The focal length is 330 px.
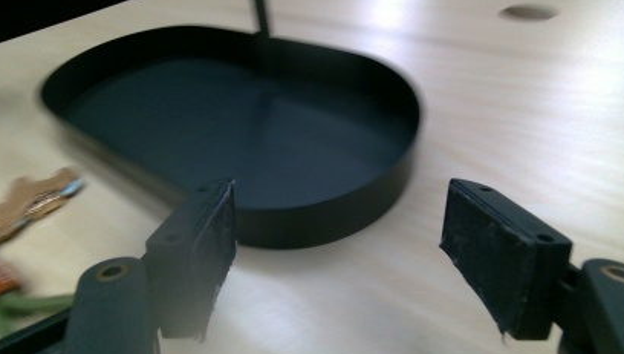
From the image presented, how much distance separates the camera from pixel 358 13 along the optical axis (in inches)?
15.29

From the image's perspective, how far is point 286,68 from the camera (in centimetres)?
27.3

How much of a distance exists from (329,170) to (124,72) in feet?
0.794

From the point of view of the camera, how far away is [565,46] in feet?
0.935

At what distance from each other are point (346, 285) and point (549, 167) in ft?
0.442

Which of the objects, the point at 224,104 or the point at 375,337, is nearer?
the point at 375,337

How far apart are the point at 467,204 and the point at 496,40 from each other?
0.287m

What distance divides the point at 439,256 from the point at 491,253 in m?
0.077

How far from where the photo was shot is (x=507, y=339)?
0.401ft

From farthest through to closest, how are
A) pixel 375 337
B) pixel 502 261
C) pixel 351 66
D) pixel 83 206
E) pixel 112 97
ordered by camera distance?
pixel 112 97 → pixel 351 66 → pixel 83 206 → pixel 375 337 → pixel 502 261

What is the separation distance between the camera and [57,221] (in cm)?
18.3

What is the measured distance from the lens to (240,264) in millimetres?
155

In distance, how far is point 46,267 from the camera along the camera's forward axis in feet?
0.526

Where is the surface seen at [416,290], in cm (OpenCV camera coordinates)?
(4.4, 4.8, 13.9)

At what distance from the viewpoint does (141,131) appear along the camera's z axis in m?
0.241

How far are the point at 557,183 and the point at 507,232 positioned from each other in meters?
0.137

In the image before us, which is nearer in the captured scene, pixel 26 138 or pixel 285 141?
pixel 285 141

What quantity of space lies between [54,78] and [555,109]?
14.60 inches

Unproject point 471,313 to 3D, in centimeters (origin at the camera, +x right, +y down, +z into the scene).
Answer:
(6.3, 5.4, 13.0)

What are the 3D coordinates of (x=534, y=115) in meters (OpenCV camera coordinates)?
(0.147, -0.041, 0.220)

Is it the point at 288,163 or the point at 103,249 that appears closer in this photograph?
the point at 103,249

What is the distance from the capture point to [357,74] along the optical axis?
0.239 m

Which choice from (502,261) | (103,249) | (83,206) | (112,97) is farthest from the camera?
(112,97)
